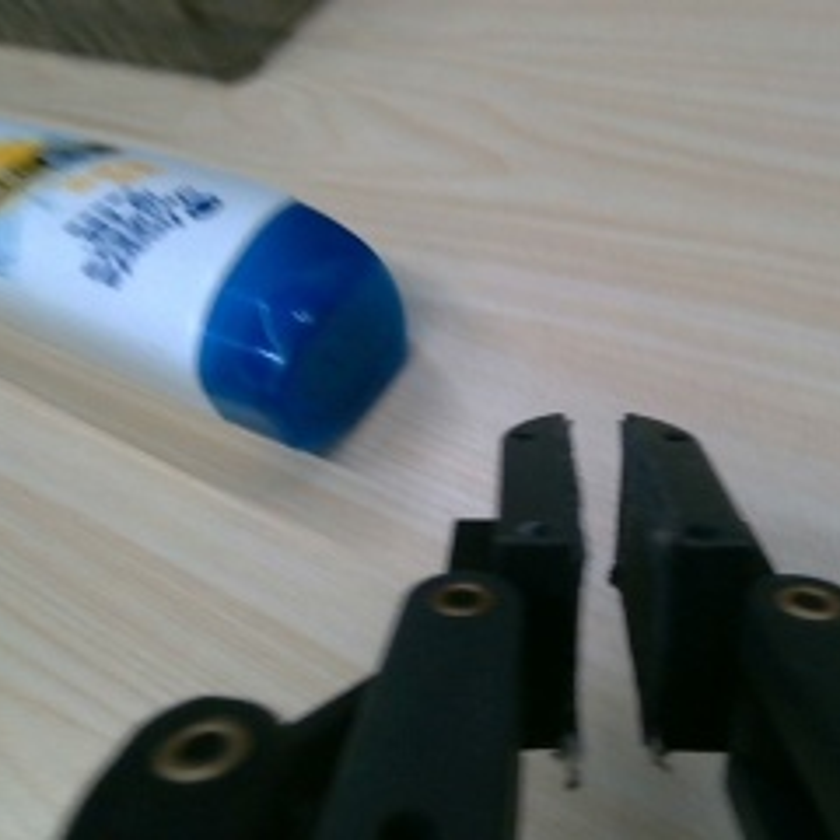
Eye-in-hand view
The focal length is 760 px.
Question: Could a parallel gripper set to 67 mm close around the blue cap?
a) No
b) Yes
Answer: b

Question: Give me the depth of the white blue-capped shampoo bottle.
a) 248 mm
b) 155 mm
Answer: b

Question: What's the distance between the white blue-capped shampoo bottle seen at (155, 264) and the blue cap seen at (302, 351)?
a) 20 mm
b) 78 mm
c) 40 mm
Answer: c

